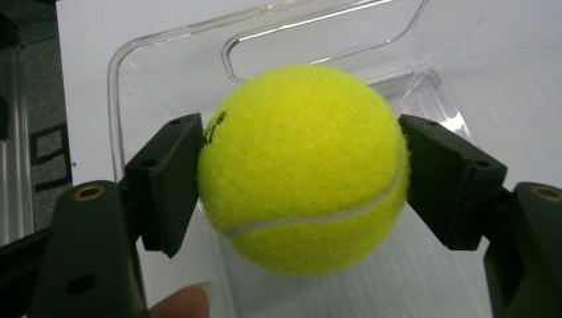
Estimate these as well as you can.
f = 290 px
The width of the tennis ball is 0.068 metres.
The distance between the lens and the tennis ball is 0.078 metres.
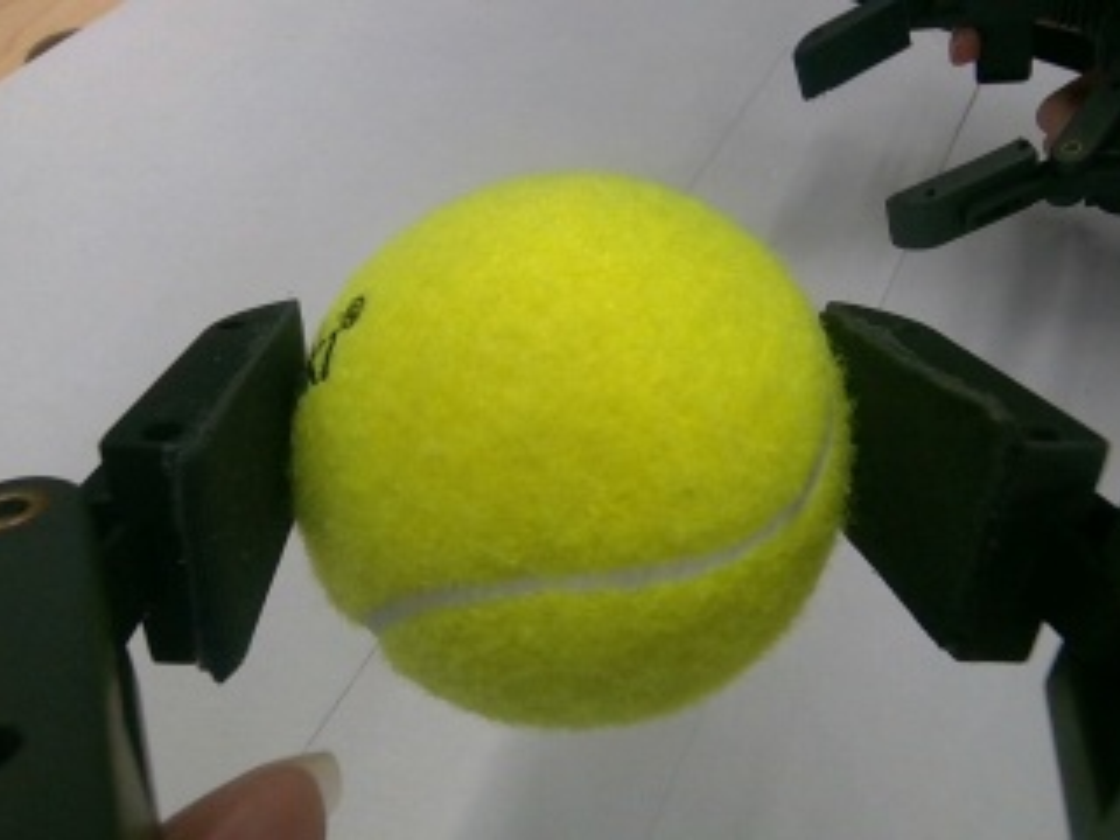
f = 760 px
The distance between the lens and the tennis ball is 0.080 metres.
